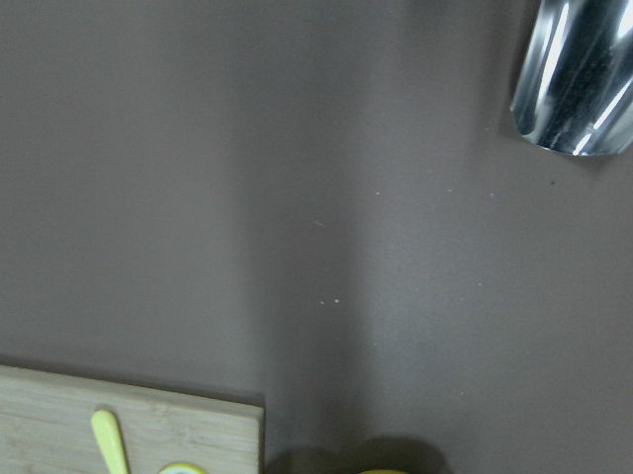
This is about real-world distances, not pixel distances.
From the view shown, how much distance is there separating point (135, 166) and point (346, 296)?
188mm

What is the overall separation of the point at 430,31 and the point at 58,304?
0.363 meters

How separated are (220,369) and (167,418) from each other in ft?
0.194

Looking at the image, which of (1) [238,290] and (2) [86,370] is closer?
(1) [238,290]

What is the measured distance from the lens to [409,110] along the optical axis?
30.0cm

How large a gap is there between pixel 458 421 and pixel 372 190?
19.0 centimetres

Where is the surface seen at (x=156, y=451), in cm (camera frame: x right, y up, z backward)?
(-13.6, -18.4, -38.7)

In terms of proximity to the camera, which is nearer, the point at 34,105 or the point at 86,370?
the point at 34,105

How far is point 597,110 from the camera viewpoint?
0.858 feet

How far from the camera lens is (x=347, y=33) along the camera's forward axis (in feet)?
0.969

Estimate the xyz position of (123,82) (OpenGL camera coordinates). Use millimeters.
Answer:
(-141, 111, -332)

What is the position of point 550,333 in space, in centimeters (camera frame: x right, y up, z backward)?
(16.3, -6.9, -32.0)

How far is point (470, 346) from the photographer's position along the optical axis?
1.093ft

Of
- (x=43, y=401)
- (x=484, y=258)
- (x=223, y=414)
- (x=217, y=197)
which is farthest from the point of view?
(x=43, y=401)

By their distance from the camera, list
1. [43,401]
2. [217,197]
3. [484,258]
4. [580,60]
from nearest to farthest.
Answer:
1. [580,60]
2. [484,258]
3. [217,197]
4. [43,401]

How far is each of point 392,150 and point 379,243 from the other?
0.066 meters

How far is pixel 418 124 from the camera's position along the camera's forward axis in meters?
0.301

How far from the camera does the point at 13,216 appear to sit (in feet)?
1.240

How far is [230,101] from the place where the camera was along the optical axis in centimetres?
32.0

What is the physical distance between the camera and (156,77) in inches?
12.84

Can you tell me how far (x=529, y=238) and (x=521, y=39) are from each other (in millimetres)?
127

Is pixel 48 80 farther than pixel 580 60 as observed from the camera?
Yes

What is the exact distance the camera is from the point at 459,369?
1.114ft
